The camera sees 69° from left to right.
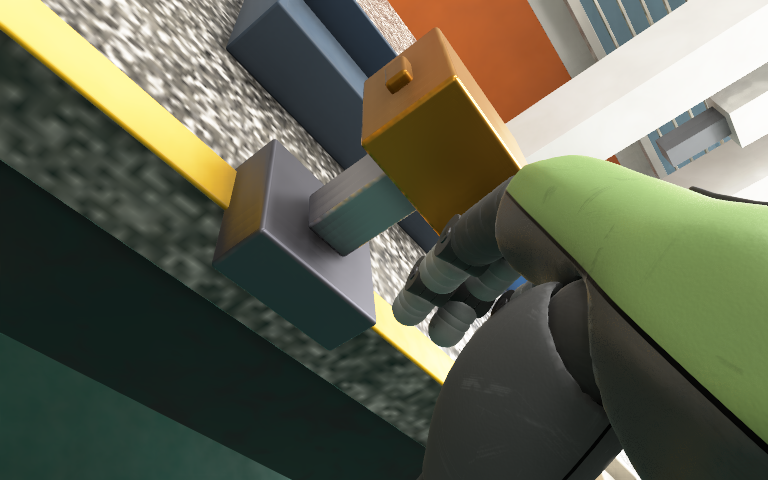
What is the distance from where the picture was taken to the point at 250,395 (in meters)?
0.361

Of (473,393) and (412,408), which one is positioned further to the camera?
(412,408)

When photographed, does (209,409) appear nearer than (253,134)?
No

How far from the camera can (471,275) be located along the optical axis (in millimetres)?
184

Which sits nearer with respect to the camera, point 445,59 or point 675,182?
point 445,59

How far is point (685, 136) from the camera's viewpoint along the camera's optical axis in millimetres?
2768

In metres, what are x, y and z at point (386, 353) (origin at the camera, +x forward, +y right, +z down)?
(0.314, 0.001, 0.064)

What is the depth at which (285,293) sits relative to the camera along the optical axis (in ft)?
0.732

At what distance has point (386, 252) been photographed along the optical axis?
377mm

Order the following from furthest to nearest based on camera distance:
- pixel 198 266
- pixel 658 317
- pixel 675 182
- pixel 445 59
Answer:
pixel 675 182 → pixel 198 266 → pixel 445 59 → pixel 658 317

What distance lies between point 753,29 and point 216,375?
271.8 centimetres

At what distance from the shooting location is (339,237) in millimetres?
237

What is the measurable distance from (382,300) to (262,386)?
104mm

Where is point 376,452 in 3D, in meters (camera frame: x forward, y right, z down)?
(0.417, -0.006, 0.160)

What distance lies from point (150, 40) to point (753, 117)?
305.3 centimetres

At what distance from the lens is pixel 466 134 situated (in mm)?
188

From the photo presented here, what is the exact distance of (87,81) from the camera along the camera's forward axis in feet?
0.669

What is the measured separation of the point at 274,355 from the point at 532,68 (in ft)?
10.354

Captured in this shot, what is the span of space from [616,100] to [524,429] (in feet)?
8.693

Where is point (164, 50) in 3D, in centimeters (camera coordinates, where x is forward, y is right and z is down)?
(27.2, -10.8, -9.3)

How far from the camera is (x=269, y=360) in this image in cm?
34.0

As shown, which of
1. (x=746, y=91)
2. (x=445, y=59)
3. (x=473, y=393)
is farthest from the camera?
(x=746, y=91)

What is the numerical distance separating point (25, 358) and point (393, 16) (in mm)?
967
